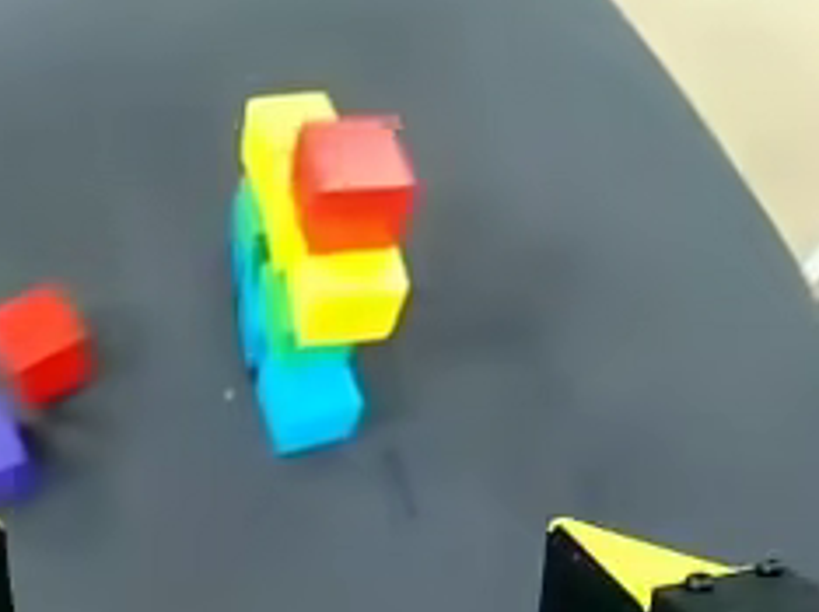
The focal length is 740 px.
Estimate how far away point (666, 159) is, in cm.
42.3
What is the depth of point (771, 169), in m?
1.689
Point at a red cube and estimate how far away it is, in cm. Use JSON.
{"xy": [36, 333], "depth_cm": 26.5}
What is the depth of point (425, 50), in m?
0.452
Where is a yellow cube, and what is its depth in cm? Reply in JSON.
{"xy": [344, 299], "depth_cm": 22.6}
